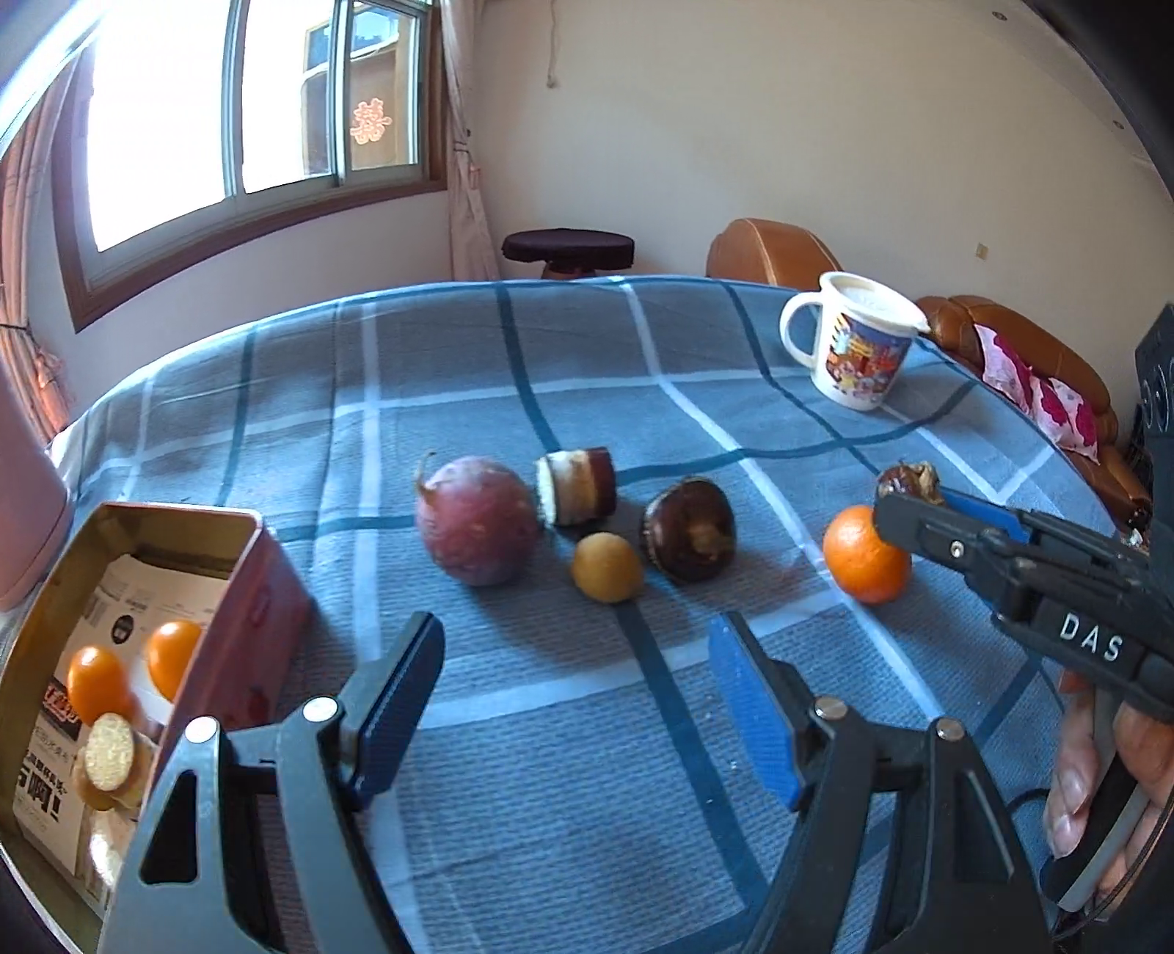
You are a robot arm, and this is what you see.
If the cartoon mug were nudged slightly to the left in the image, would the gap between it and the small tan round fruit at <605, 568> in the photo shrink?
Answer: yes
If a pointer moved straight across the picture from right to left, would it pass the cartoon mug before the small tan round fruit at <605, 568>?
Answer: yes
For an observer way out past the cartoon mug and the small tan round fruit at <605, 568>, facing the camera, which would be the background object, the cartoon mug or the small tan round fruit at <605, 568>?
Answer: the small tan round fruit
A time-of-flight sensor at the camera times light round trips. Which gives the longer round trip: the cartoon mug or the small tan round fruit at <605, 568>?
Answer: the cartoon mug
